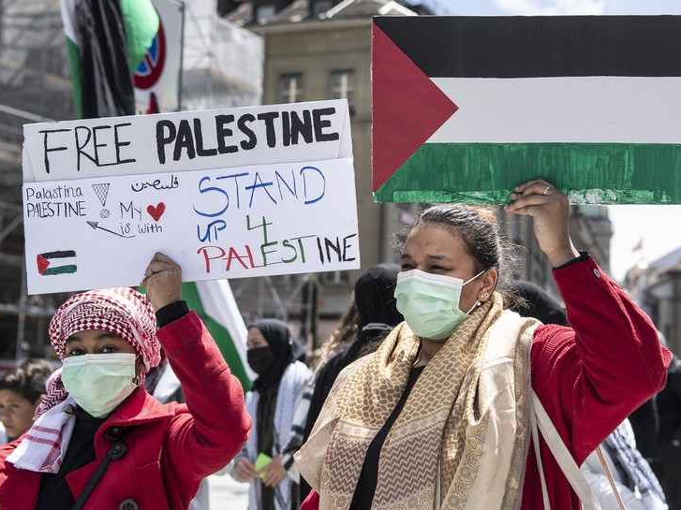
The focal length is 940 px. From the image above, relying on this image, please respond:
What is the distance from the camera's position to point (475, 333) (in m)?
2.53

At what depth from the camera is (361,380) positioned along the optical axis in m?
2.61

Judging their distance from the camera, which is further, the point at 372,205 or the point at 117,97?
the point at 372,205

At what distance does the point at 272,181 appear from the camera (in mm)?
2864

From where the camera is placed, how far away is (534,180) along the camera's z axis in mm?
2495

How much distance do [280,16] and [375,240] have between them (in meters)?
9.58

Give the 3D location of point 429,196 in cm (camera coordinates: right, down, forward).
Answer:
(25, -16, 263)

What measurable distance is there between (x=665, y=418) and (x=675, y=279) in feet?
137

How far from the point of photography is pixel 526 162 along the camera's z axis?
253cm

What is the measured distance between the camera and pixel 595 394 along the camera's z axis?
7.28 feet

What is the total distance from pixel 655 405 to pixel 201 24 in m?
22.6

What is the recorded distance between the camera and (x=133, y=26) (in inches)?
232

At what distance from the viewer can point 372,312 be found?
12.8 feet

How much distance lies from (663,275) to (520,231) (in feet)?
63.4

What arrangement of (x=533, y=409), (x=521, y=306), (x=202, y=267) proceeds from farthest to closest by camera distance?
(x=521, y=306)
(x=202, y=267)
(x=533, y=409)

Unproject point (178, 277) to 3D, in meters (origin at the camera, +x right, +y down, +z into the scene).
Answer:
(-0.47, 0.07, 2.77)

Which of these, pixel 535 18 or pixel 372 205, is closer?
pixel 535 18

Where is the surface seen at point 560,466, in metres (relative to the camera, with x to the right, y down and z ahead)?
(0.53, 0.51, 2.27)

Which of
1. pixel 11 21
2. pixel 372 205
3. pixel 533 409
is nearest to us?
pixel 533 409

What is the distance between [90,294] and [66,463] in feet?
1.70

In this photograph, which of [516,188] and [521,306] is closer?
[516,188]

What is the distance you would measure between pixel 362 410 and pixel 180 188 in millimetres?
916

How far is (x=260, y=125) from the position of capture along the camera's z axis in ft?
9.50
